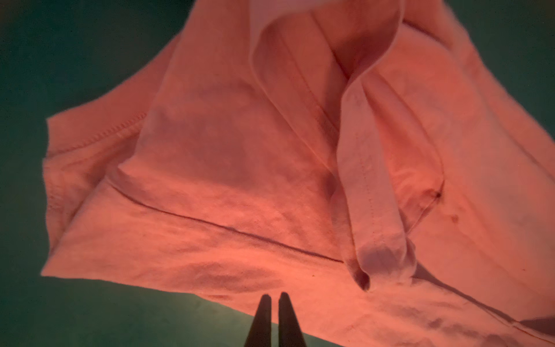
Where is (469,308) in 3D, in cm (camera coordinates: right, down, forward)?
(21.5, 13.3, 21.4)

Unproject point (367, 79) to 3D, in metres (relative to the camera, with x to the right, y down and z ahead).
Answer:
(0.059, -0.061, 0.125)

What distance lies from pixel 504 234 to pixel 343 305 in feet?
0.50

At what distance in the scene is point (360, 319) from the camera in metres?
0.19

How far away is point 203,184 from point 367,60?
123 millimetres

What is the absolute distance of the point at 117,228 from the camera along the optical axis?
132 mm

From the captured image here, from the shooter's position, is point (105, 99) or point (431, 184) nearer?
point (105, 99)

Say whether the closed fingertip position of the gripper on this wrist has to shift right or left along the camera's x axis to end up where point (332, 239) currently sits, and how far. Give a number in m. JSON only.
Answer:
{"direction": "right", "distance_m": 0.047}

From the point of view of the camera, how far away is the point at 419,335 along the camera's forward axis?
212 mm

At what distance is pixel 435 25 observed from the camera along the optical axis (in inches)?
4.54

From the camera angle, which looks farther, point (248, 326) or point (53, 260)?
point (248, 326)

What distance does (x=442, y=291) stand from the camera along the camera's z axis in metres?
0.20

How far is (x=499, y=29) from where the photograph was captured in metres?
0.15

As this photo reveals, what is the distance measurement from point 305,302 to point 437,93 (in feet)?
0.60

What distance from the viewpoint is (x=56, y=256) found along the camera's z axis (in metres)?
0.13

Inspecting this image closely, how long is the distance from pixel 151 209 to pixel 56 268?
0.08 meters

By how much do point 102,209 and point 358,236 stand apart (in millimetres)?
171

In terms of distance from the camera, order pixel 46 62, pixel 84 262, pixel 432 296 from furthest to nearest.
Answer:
1. pixel 432 296
2. pixel 84 262
3. pixel 46 62

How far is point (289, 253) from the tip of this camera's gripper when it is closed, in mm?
62

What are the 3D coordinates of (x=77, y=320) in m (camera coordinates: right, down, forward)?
(-0.159, 0.105, 0.155)

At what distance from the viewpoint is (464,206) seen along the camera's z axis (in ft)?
0.54

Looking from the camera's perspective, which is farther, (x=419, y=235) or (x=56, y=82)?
(x=419, y=235)

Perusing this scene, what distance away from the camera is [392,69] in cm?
12.4

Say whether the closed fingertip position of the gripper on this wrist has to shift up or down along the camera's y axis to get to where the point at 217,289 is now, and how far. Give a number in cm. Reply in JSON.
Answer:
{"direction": "down", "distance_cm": 3.3}

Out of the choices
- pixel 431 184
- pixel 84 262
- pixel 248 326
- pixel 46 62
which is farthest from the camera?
pixel 248 326

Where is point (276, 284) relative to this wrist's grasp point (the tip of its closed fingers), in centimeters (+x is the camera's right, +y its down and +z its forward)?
(0.2, 3.2, 7.3)

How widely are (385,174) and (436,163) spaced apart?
1.99 inches
